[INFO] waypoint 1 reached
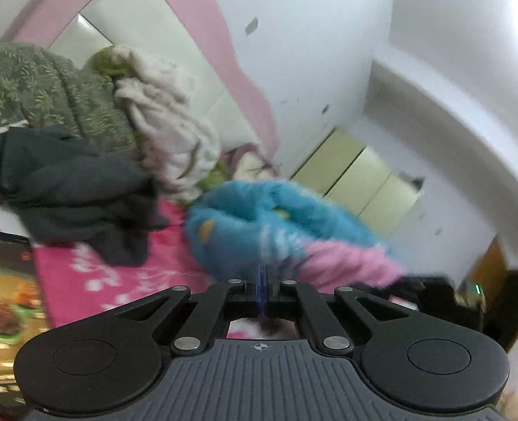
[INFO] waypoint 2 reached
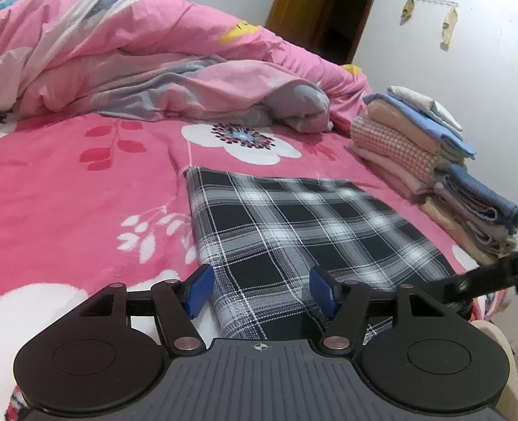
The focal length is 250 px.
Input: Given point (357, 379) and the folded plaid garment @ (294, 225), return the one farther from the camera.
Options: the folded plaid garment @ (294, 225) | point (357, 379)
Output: the folded plaid garment @ (294, 225)
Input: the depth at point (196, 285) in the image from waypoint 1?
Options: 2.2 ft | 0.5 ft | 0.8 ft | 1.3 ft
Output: 1.3 ft
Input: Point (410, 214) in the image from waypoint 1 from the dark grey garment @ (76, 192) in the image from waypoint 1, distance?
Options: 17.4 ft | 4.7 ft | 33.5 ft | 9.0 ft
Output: 9.0 ft
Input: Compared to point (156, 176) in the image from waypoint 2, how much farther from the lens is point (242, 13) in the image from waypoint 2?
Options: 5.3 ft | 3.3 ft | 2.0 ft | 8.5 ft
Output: 5.3 ft
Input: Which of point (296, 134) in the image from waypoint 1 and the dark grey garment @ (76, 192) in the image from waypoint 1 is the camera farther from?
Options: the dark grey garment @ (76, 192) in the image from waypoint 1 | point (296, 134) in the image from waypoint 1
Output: point (296, 134) in the image from waypoint 1
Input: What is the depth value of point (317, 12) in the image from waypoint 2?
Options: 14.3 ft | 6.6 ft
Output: 6.6 ft
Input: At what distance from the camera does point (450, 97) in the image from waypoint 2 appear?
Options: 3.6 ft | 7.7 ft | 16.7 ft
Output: 3.6 ft
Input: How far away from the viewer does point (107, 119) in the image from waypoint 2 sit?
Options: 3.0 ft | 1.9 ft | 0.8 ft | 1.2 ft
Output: 1.2 ft
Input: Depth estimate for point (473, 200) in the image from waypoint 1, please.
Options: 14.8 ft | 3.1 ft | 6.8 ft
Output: 6.8 ft
